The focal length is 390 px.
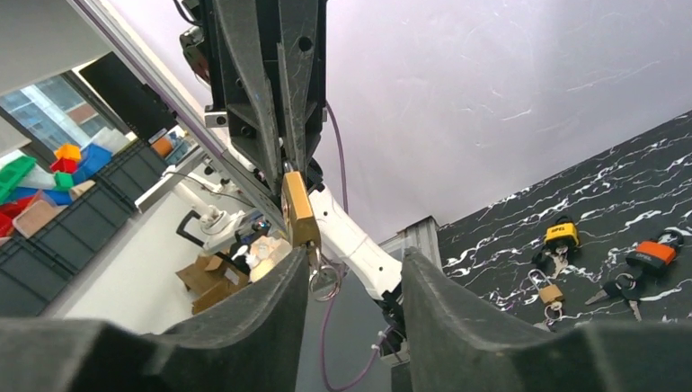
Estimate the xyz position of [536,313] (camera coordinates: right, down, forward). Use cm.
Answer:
(29.6, 18.2, 58.6)

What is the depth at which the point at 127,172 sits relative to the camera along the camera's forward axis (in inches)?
107.64

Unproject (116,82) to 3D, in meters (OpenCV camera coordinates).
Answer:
(-0.500, -0.248, 0.866)

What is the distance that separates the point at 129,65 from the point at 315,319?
0.652m

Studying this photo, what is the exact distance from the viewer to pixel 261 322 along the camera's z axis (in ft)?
0.256

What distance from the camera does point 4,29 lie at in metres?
2.778

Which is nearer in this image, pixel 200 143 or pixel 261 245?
pixel 200 143

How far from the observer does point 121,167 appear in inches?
106.78

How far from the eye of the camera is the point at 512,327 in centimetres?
7.1

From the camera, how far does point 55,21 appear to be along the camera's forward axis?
316.4 centimetres

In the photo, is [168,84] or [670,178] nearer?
[670,178]

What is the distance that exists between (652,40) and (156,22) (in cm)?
90.7

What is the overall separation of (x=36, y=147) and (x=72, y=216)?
71.1cm

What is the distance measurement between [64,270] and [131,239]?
0.477m

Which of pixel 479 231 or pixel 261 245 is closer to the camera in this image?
pixel 479 231

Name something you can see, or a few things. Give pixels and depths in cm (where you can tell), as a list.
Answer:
- key ring (324,280)
- padlock (298,208): 17.3 cm

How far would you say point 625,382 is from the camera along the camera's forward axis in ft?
0.098

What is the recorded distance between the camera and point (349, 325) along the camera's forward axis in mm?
824
